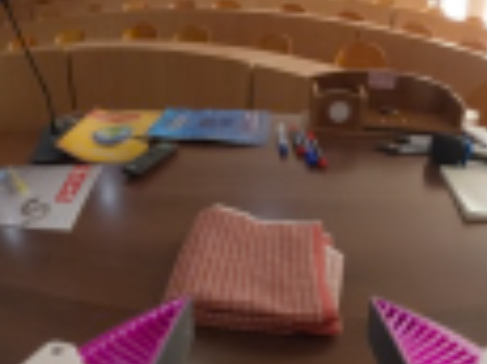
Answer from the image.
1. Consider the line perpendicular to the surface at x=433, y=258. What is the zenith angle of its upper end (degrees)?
0 deg
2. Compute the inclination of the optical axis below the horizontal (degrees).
32 deg
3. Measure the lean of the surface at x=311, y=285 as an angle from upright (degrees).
84 deg
